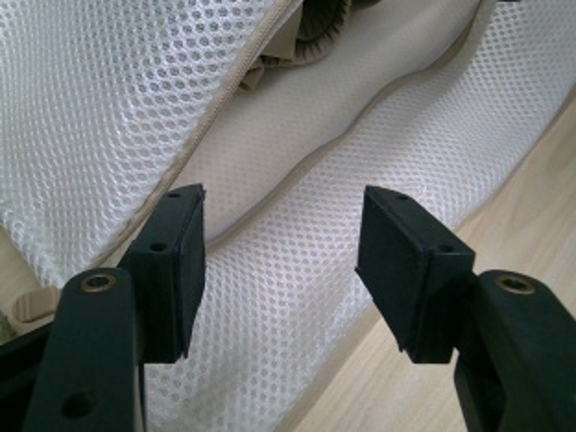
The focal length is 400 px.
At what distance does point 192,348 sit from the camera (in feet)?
0.468

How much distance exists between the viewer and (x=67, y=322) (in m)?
0.061

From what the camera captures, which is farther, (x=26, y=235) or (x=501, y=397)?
(x=26, y=235)

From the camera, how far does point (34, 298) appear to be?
0.452ft

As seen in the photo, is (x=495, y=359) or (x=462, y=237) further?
(x=462, y=237)

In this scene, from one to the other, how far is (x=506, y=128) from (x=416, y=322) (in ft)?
0.621

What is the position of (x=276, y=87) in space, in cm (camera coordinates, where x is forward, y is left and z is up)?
(22.4, 0.7, 7.1)

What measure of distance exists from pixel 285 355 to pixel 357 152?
0.358 feet

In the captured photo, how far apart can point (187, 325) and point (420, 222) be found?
0.055 m

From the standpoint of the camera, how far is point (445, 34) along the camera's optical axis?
10.26 inches

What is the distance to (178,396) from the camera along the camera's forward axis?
0.445ft

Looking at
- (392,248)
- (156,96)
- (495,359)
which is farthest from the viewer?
(156,96)

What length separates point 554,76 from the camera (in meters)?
0.231

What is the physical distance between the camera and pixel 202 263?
0.337 ft

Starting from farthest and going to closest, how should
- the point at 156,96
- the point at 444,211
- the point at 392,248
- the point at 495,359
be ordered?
the point at 444,211 > the point at 156,96 > the point at 392,248 > the point at 495,359

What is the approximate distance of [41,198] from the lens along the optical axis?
6.02 inches

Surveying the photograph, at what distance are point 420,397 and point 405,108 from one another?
0.485 feet

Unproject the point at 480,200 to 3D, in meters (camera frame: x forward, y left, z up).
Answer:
(0.210, -0.097, 0.008)

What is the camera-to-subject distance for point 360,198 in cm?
19.5

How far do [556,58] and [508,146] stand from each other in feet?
0.189

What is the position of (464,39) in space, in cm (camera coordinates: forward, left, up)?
(25.4, -10.8, 10.8)

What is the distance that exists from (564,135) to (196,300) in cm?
24.2

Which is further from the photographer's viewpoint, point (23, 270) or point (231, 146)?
point (231, 146)
